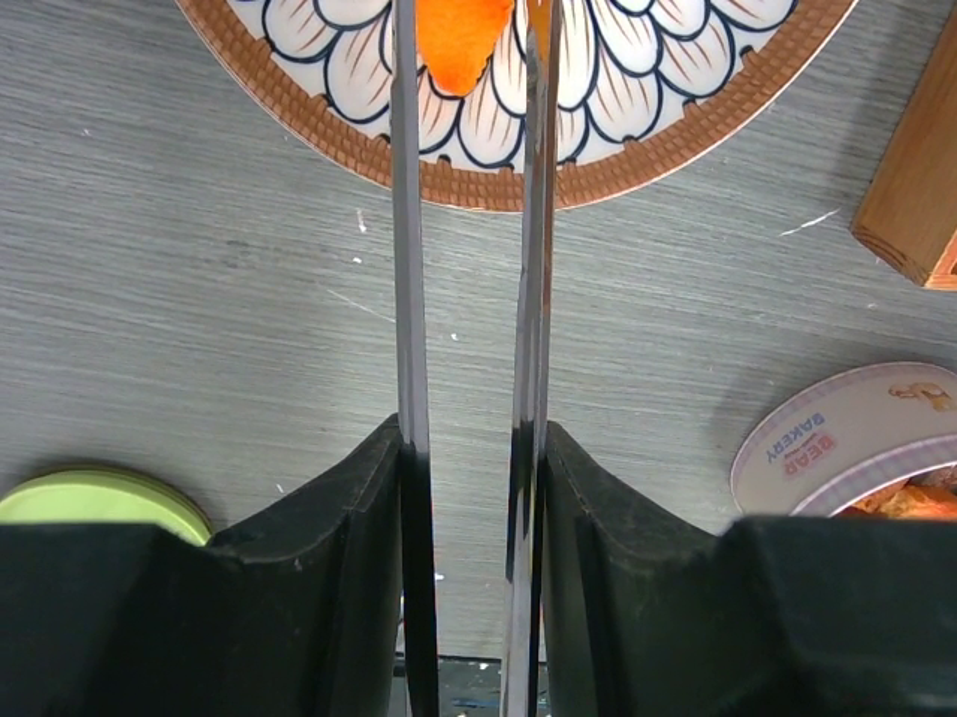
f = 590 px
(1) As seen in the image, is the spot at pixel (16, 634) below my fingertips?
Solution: Yes.
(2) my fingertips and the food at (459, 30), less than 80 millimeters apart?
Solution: No.
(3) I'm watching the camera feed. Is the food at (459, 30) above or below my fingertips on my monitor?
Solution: Above.
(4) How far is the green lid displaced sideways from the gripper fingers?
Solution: 191 millimeters to the left.
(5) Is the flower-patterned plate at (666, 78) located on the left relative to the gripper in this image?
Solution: No.
